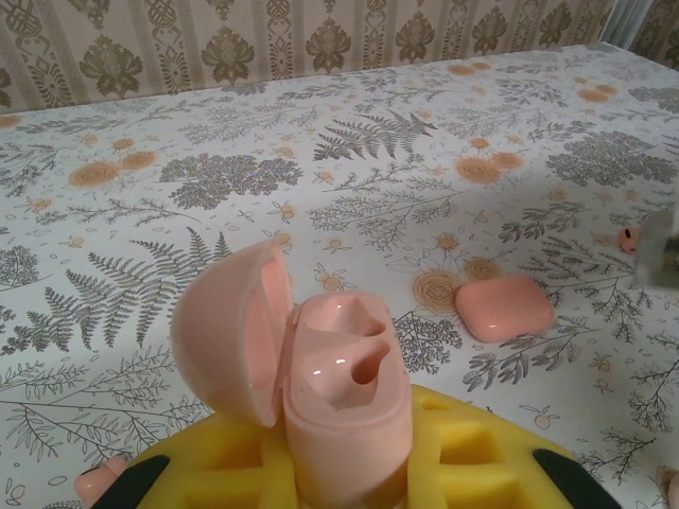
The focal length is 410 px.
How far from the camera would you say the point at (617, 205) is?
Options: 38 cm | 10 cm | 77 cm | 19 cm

38 cm

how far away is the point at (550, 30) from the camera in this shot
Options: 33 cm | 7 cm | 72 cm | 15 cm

72 cm

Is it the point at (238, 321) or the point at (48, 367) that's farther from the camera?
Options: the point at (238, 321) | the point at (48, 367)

the point at (48, 367)

